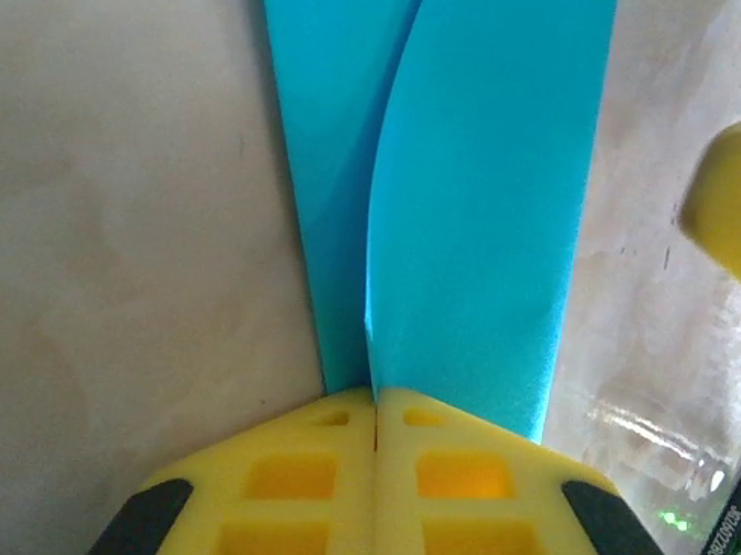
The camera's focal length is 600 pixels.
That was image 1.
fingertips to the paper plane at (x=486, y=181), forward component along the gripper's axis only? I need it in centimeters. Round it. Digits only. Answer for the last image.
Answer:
1
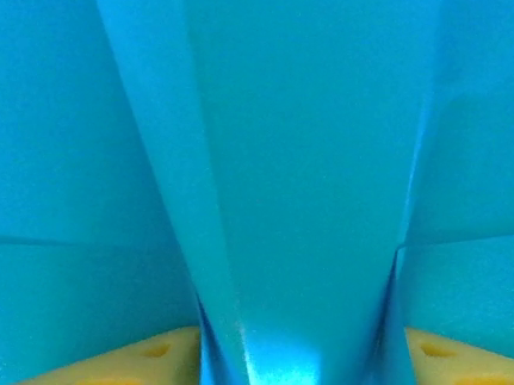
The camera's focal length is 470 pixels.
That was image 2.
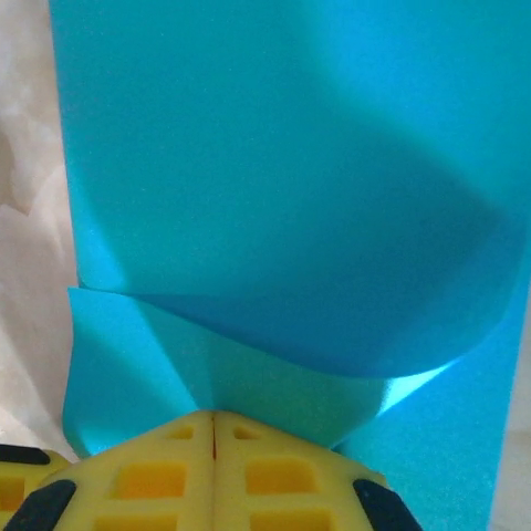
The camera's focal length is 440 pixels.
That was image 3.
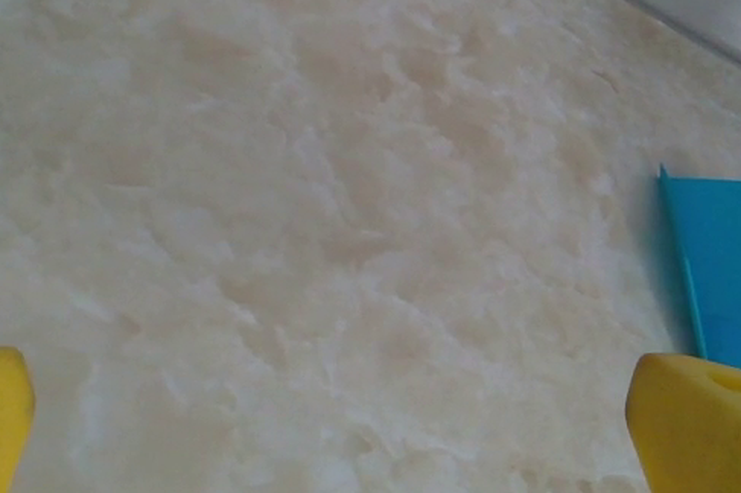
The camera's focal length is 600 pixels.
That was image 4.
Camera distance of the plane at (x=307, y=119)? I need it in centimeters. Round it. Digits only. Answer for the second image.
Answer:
6
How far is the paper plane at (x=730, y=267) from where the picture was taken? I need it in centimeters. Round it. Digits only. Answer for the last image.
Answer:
39
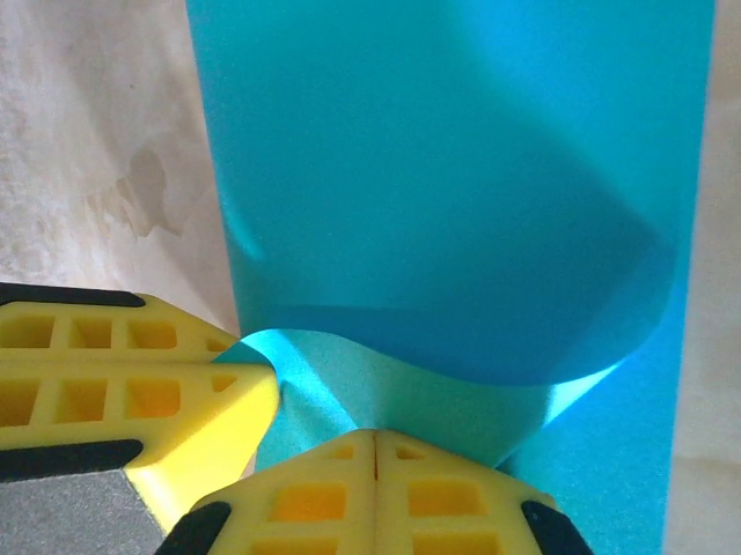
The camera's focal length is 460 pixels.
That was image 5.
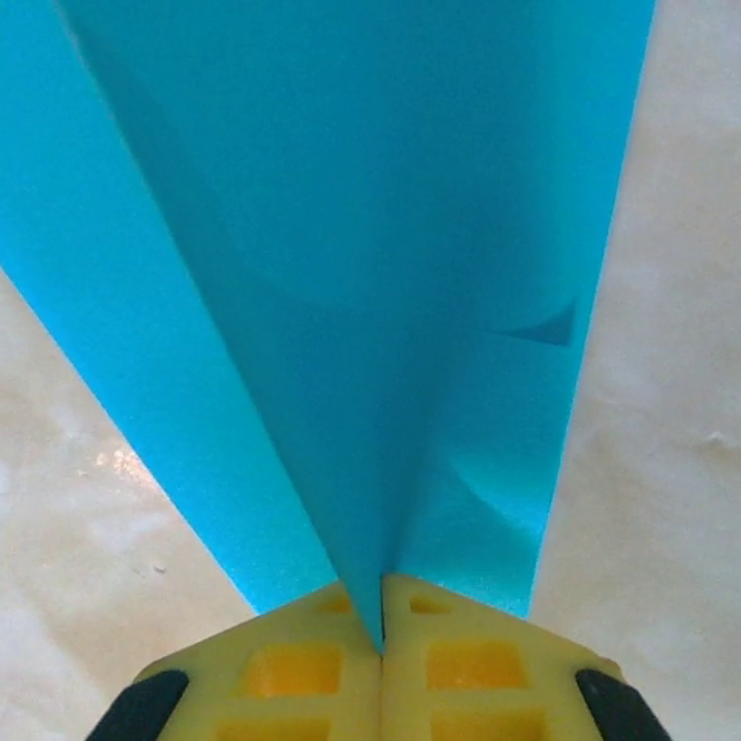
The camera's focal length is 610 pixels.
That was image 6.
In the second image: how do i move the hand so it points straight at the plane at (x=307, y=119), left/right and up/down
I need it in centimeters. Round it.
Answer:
0 right and 5 up
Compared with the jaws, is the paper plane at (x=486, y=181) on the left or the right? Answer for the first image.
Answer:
right
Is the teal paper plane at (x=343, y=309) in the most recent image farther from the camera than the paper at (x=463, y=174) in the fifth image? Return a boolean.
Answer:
True
